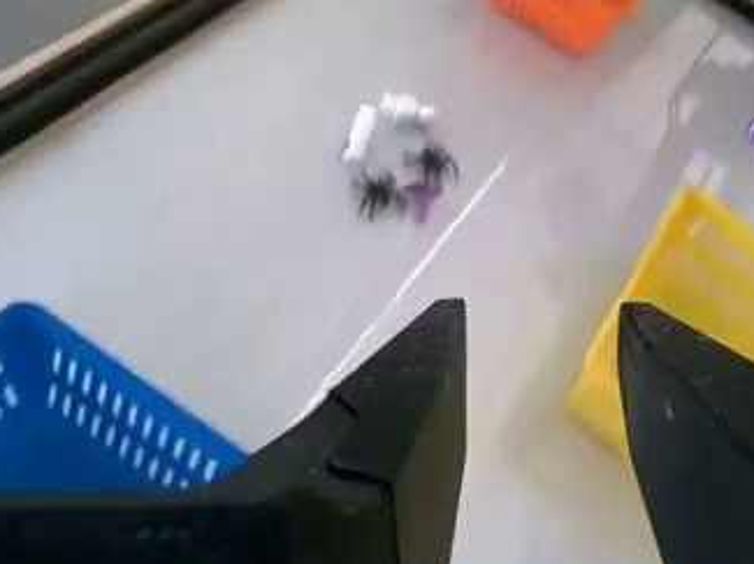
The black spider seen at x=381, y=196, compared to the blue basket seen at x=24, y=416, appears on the right side in the image.
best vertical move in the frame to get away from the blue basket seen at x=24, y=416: up
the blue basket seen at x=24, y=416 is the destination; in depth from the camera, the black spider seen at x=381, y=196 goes closer
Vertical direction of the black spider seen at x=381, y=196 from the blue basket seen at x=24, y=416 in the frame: up
